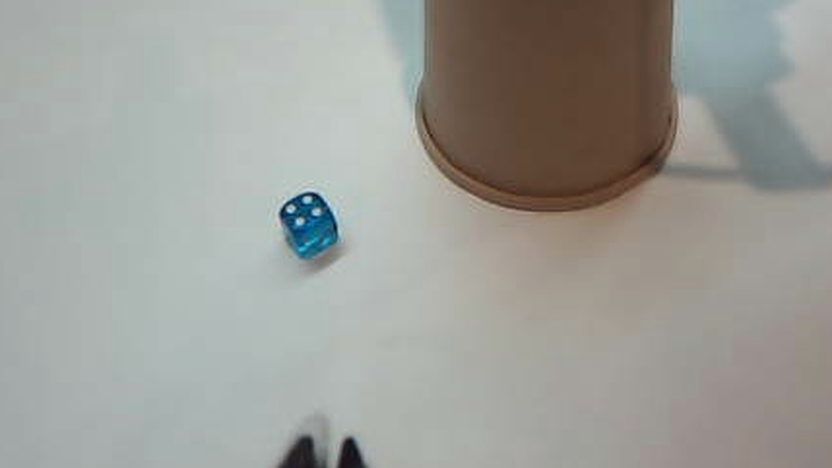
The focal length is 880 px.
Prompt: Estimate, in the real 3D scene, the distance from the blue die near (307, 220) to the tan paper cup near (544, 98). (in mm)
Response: Roughly 66 mm.

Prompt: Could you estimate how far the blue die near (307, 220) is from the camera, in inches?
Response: 8.6 in.

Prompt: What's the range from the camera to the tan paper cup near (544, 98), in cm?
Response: Roughly 20.1 cm from the viewpoint.

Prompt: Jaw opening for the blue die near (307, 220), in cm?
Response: Maybe 1.2 cm.

